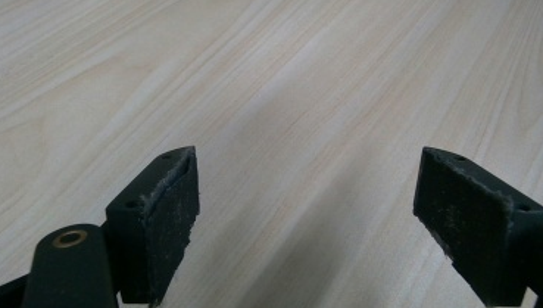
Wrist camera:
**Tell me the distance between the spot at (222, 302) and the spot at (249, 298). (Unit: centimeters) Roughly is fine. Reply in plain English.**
roughly 1 cm

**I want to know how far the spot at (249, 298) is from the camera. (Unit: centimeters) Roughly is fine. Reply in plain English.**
Close to 12 cm.

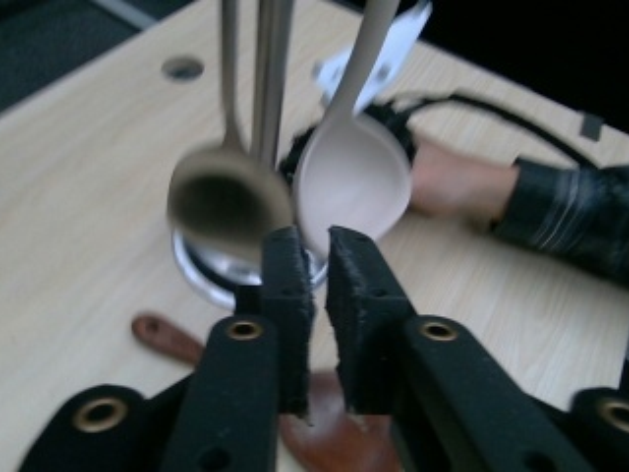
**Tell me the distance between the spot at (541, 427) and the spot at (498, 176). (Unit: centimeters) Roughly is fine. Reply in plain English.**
roughly 33 cm

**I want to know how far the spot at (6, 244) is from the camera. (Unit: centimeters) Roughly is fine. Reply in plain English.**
Close to 33 cm.

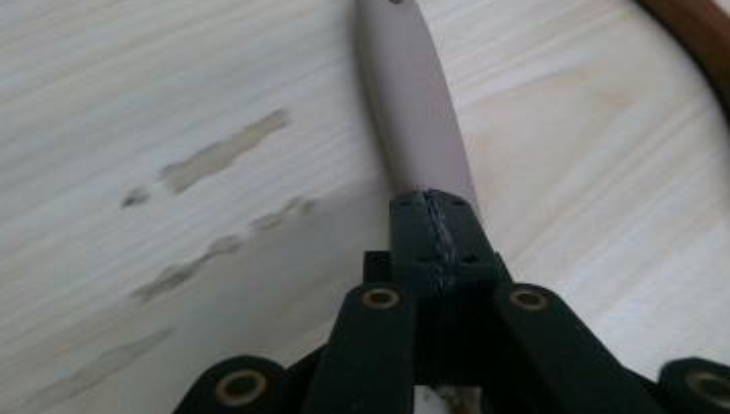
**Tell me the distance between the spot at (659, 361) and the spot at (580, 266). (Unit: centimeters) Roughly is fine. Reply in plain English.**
roughly 4 cm

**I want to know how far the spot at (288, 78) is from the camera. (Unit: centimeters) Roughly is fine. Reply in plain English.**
Close to 13 cm.

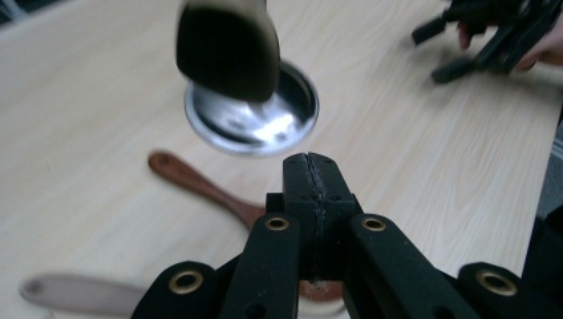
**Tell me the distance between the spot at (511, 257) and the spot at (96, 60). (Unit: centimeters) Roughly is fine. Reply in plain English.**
roughly 48 cm

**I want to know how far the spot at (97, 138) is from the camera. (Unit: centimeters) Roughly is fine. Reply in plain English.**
Close to 28 cm.

